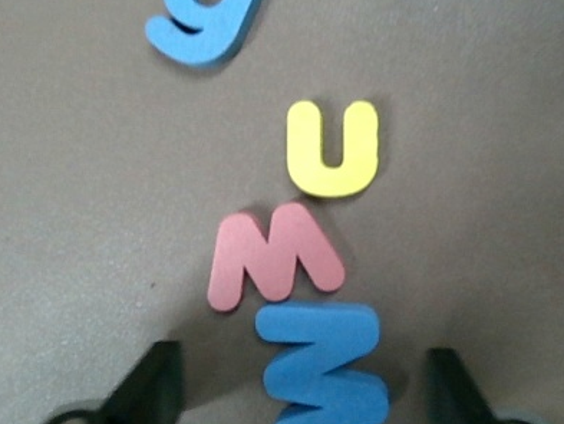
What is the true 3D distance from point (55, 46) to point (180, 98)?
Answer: roughly 38 millimetres
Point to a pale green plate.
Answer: I can't see the pale green plate here.
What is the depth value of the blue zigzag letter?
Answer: roughly 145 millimetres
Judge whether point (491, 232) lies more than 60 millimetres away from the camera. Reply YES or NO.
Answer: YES
